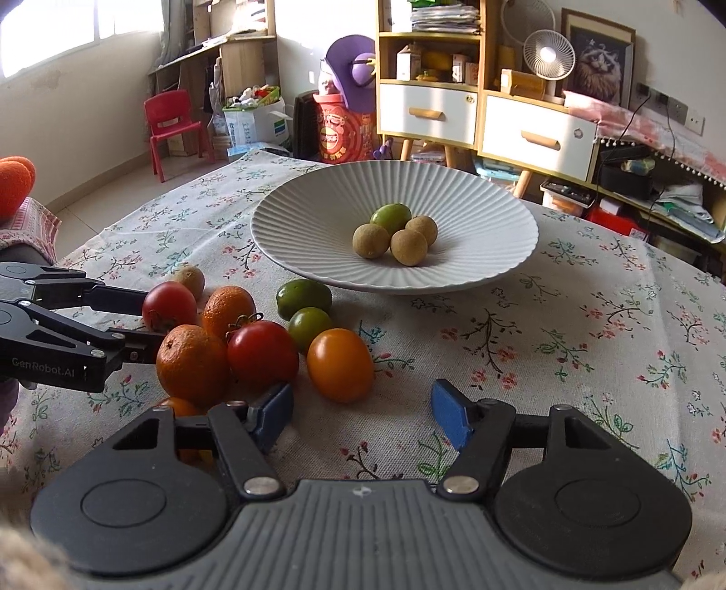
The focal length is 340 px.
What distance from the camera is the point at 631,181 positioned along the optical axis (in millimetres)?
695

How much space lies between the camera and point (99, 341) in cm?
12.3

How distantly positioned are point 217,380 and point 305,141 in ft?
4.573

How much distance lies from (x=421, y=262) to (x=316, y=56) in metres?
1.601

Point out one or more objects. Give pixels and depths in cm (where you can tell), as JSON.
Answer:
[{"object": "green fruit", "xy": [390, 218], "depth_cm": 24.8}, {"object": "white ribbed plate", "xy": [295, 254]}, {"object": "orange-yellow tomato", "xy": [340, 366], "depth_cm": 14.9}, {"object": "small red tomato", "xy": [263, 352], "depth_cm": 15.2}, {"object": "red chair", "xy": [173, 123], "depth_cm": 158.6}]

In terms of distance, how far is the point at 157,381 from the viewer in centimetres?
17.1

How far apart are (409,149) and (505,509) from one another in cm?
126.7

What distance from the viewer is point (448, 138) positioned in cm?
99.5

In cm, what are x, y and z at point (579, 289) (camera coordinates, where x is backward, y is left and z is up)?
(-21.5, -16.5, 1.5)

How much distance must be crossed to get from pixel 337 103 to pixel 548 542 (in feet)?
4.590

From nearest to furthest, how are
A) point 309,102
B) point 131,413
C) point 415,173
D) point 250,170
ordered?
point 131,413 → point 415,173 → point 250,170 → point 309,102

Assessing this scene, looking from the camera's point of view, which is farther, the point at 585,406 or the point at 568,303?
the point at 568,303

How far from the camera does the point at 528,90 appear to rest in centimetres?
76.1

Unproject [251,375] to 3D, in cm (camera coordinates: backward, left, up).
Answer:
(-15.2, 5.1, -3.2)

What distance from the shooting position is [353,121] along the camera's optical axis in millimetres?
1204

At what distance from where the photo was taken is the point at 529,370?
16.5 cm

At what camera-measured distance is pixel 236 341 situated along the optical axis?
15.5cm

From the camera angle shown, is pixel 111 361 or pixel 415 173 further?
pixel 415 173
